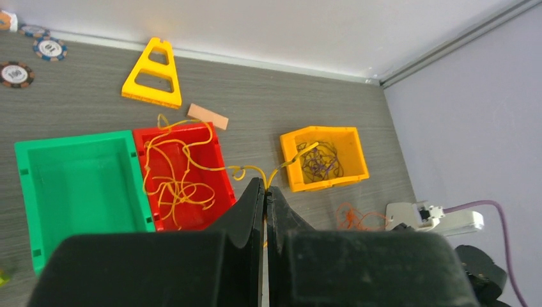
| depth reading for the surface at (x=197, y=158) | 468mm |
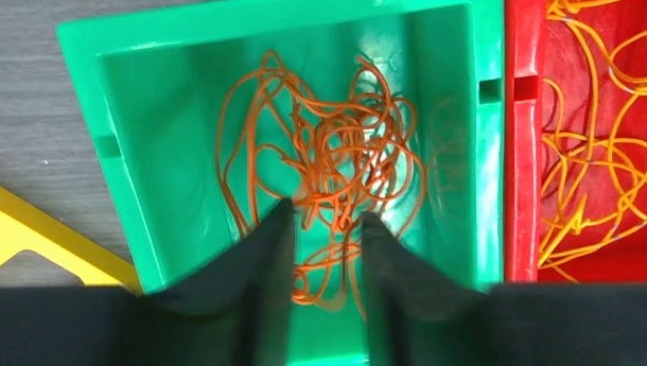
| depth reading for the red bin seen at (x=523, y=50) | 122mm |
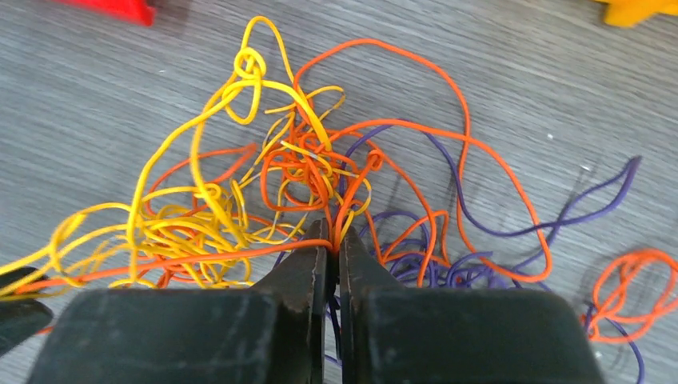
| depth reading for the surface at (x=179, y=214) | 171mm |
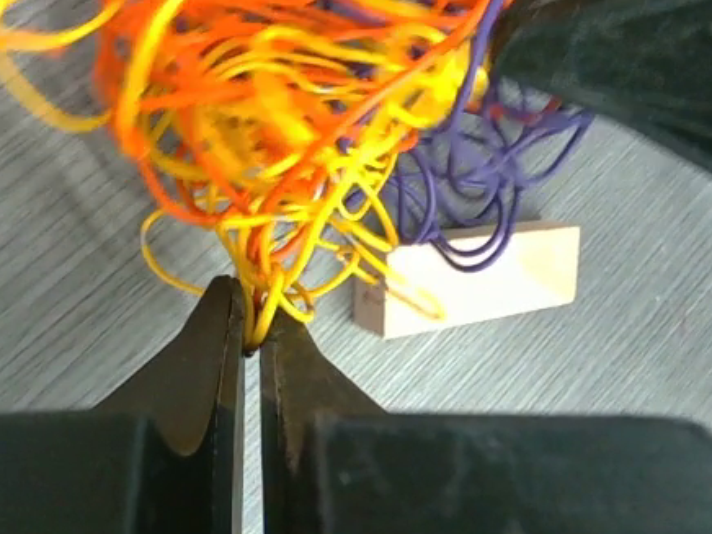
| depth reading for the surface at (x=384, y=420) | 35mm |
